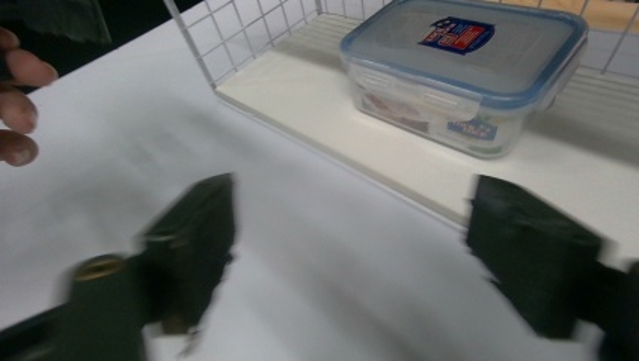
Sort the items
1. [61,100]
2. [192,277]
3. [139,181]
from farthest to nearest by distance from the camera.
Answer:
[61,100]
[139,181]
[192,277]

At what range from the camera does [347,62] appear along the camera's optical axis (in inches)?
8.40

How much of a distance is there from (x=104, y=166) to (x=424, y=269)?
275mm

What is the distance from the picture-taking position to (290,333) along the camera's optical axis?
0.167 metres

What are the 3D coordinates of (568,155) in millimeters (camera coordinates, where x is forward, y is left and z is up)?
(188, -144, 14)

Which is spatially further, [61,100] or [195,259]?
[61,100]

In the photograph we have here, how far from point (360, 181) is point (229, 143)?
11.9 cm

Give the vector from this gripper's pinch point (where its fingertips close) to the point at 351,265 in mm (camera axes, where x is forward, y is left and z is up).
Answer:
(73, -10, -42)

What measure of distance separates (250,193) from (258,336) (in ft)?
0.322

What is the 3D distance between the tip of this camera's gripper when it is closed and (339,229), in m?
0.093

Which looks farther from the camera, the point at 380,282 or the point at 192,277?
the point at 380,282

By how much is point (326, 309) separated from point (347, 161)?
98mm

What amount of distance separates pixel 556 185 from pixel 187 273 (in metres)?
0.192

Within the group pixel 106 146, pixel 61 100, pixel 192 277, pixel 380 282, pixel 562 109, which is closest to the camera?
pixel 192 277

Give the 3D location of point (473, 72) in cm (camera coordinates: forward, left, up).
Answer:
(17.0, -8.1, 5.6)

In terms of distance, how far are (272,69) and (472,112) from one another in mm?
200

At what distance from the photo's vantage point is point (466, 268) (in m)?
0.172

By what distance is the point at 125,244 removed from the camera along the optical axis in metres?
0.225

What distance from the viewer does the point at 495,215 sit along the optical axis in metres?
0.079

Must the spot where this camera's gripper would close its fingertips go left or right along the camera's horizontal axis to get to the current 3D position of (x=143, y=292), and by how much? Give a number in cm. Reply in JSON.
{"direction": "left", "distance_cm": 4.2}

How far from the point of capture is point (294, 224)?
210 mm

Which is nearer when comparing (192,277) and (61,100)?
(192,277)

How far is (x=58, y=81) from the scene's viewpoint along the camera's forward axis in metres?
0.417

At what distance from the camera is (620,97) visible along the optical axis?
209mm

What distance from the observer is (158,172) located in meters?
0.267

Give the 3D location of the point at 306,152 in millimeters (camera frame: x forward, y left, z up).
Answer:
(250, 9, 21)

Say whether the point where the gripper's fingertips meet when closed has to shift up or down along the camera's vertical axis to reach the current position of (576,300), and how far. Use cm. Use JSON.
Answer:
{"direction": "down", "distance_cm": 1.7}
